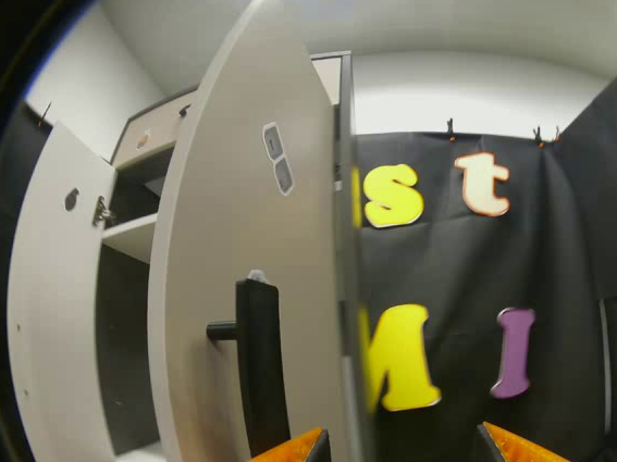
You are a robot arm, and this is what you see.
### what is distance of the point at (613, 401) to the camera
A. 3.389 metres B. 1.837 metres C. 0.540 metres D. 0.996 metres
C.

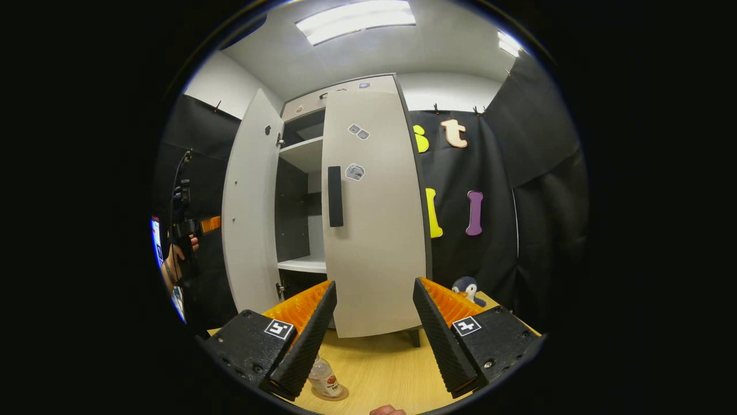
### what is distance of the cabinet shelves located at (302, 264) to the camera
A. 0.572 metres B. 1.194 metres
A.

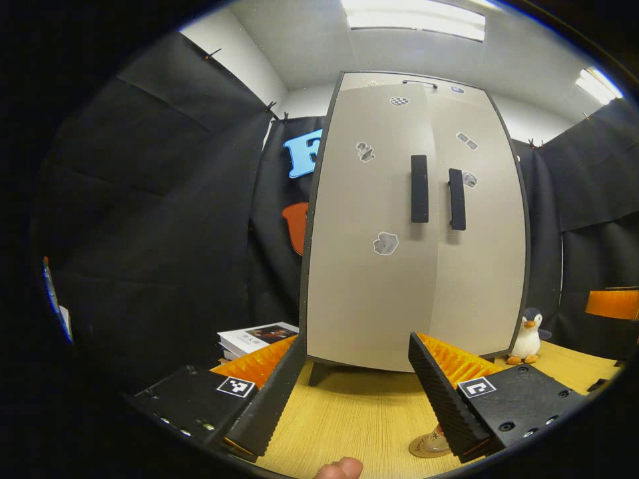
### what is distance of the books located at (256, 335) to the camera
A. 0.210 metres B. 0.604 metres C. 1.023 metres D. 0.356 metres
B.

